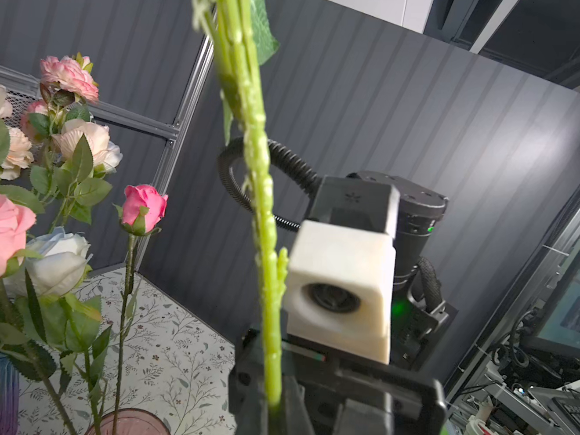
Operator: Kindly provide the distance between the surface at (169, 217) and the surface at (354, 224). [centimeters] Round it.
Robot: 98 cm
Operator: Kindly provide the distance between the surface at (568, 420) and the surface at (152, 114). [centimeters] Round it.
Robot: 109 cm
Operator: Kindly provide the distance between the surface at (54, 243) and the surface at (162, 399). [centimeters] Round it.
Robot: 51 cm
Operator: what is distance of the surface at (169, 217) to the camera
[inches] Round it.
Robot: 39 in
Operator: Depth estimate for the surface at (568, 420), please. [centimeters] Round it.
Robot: 53 cm
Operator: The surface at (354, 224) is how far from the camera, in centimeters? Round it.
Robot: 10 cm
